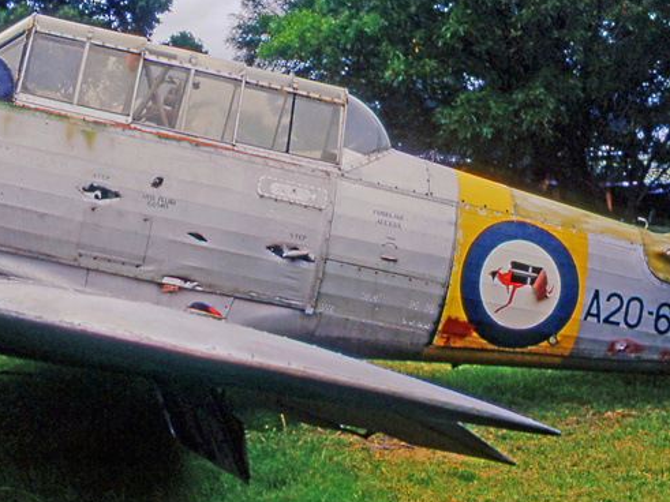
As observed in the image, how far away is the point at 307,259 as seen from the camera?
5020 millimetres

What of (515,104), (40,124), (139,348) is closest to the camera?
(139,348)

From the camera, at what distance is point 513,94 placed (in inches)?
541

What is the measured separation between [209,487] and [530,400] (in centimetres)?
312

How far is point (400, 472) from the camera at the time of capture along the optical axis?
5141 millimetres

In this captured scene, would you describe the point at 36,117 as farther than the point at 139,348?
Yes

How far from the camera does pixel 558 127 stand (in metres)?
15.5

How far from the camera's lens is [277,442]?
214 inches

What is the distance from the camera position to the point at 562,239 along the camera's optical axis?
5.89 m

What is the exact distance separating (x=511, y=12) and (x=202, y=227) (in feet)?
35.6

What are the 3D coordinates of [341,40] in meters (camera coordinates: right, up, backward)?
(0.11, 3.63, -14.42)

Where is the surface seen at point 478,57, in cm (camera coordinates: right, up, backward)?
(240, 326, -1431)

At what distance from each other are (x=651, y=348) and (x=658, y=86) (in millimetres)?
11538

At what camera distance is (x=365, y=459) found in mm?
5317

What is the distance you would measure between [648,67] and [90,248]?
13857mm

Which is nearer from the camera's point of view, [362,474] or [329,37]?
[362,474]

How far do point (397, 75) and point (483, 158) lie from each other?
2.15m

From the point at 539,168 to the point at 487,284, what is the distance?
10.8 metres

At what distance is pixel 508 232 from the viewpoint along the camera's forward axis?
5.68m

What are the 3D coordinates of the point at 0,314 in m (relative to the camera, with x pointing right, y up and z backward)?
(-1.13, -0.21, -2.84)

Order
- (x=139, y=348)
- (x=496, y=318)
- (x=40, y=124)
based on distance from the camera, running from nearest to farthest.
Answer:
(x=139, y=348) → (x=40, y=124) → (x=496, y=318)

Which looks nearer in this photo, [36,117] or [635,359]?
[36,117]

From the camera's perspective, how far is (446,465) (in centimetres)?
536
